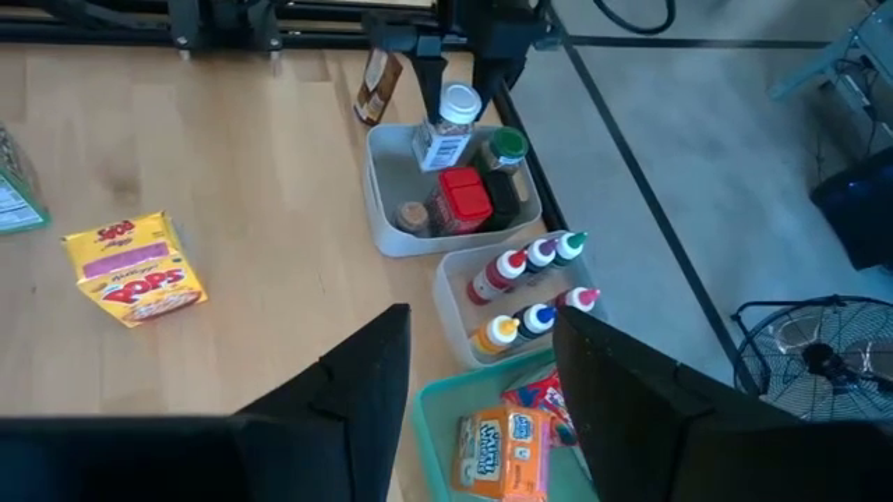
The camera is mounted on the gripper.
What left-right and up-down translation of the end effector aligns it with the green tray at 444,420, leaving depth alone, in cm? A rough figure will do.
left 1 centimeter and down 28 centimeters
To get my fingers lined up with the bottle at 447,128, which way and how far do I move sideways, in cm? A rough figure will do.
left 1 centimeter
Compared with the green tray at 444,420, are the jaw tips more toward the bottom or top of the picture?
top
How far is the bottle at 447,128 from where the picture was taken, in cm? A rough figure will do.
46 centimeters
